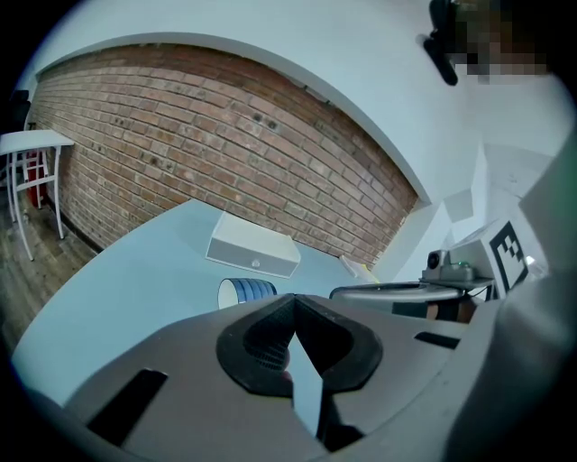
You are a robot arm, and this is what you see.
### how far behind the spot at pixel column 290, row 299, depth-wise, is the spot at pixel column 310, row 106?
~14.8 inches.

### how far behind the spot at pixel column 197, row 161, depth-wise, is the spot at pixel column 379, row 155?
~5.1 inches.

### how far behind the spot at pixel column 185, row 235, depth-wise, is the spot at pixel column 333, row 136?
~8.7 inches.

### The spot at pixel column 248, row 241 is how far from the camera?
~13.1 inches.

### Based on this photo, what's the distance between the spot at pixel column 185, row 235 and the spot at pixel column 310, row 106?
~27.1 inches.

